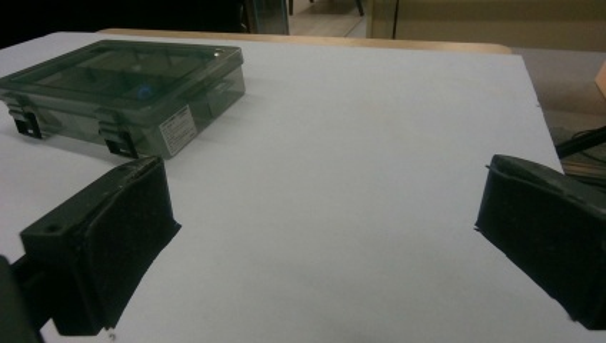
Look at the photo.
<question>Which object lies further away from the lens, the point at column 379, row 172 or the point at column 286, row 55?</question>
<answer>point at column 286, row 55</answer>
<question>Find the difference in distance from the camera, the point at column 27, row 213 versus the point at column 299, row 306. In cm, please. Digits only.</question>
<answer>6.6</answer>
<question>Now find how far the point at column 27, row 213 is from the point at column 96, row 230. In cm, please. Digits only.</question>
<answer>21.6</answer>
<question>Quick one: the point at column 403, row 36 or the point at column 96, row 230, which is farther out from the camera?</question>
<answer>point at column 403, row 36</answer>
<question>How far off is the point at column 299, row 306 from the point at column 403, row 36, in cm? Digits only.</question>
<answer>157.8</answer>
<question>what depth is the point at column 383, row 53 at
In cm, please. Digits only.</question>
<answer>39.6</answer>
<question>Distance, the point at column 379, row 172 to the point at column 383, row 53, in cm? Digits only.</question>
<answer>23.8</answer>
